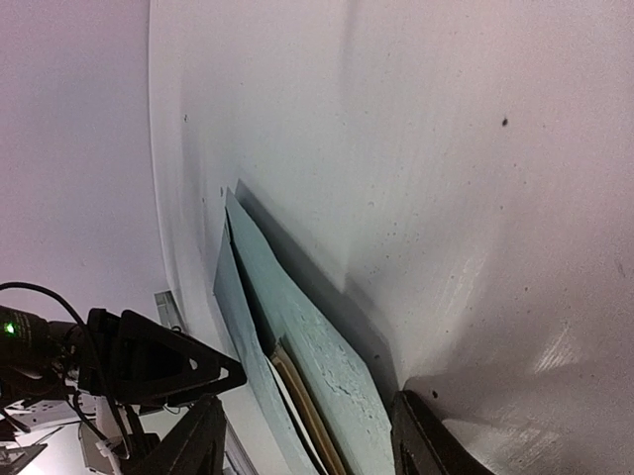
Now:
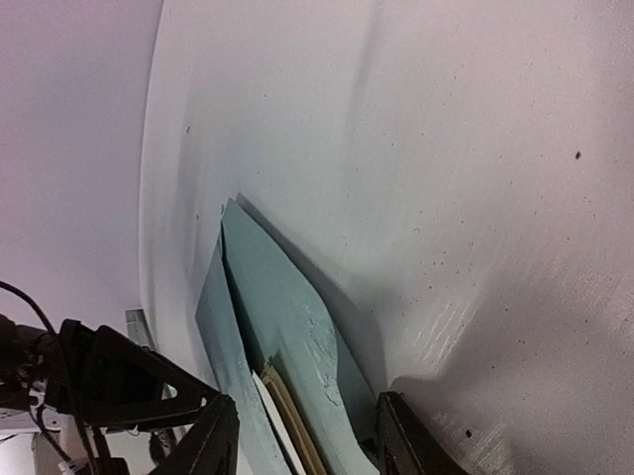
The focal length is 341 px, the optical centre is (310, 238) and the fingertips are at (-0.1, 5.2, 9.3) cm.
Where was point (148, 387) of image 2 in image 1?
[171, 362]
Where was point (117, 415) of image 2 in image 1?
[145, 391]
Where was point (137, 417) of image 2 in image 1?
[163, 391]
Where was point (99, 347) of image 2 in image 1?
[124, 331]
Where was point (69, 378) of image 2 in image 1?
[99, 363]
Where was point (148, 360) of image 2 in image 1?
[170, 338]
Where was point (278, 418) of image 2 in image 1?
[288, 395]
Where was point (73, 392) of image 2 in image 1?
[104, 375]
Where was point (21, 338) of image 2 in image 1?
[53, 333]
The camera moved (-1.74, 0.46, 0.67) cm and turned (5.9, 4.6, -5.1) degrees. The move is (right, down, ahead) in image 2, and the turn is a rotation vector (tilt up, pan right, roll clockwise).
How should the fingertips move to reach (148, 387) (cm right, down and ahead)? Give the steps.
Same point in image 1: (171, 362)
Lens distortion: too large to triangulate
Estimated depth ≈ 19.1 cm
Right of the camera ≈ -10.6 cm
Down from the camera ≈ 9.8 cm
From the fingertips = (right, down, depth) - fingertips = (-10.6, 9.8, 19.1) - (-0.1, 5.2, 9.3) = (-10.5, 4.6, 9.8) cm
Would the fingertips close on that exact spot? no
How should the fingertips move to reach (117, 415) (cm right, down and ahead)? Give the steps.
Same point in image 1: (145, 391)
Lens distortion: too large to triangulate
Estimated depth ≈ 16.5 cm
Right of the camera ≈ -11.7 cm
Down from the camera ≈ 10.7 cm
From the fingertips = (right, down, depth) - fingertips = (-11.7, 10.7, 16.5) - (-0.1, 5.2, 9.3) = (-11.6, 5.5, 7.2) cm
Would the fingertips close on that exact spot? no
